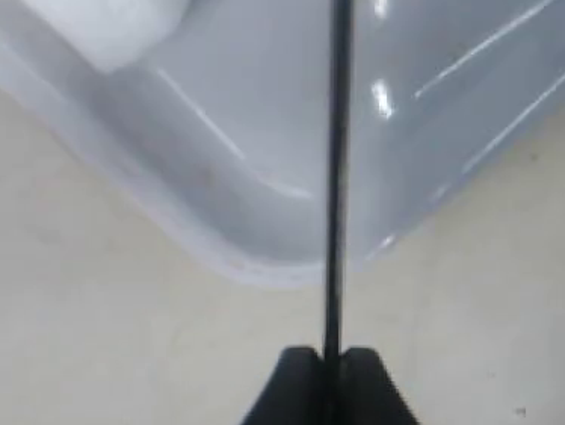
how far between the surface at x=139, y=236 and the surface at x=245, y=253
Use millimeters. about 21 mm
What depth does the camera see the surface at x=197, y=153 at, in millimeters? about 140 mm
How much is the distance from the surface at x=191, y=353 to the surface at x=311, y=17, in millimeters? about 78 mm
What distance is the surface at x=191, y=353 from the camera at, in millimeters? about 168 mm
Could you estimate how far the surface at x=245, y=253 is from the camera, in millimeters? about 148 mm
distance from camera to the surface at x=139, y=236, in millimeters? about 149 mm
